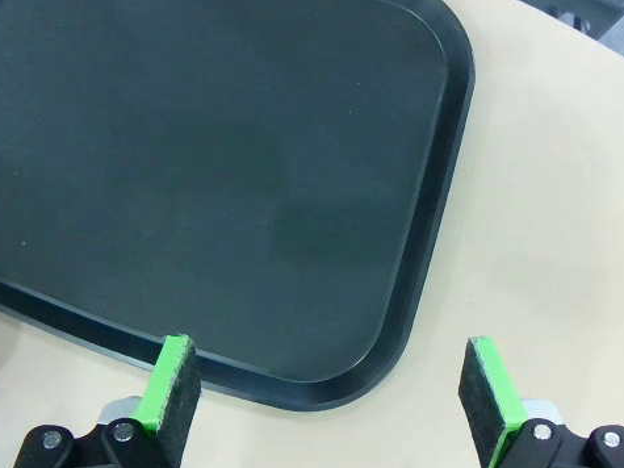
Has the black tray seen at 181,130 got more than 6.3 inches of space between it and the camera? Yes
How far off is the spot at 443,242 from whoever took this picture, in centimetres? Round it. It's about 28 centimetres away.
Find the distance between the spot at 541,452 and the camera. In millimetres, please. The camera is 87 millimetres from the spot at 541,452.
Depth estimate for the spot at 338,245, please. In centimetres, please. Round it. Looks like 27 centimetres.
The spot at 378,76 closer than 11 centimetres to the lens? No
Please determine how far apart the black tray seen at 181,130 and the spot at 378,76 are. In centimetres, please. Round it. About 12 centimetres apart.
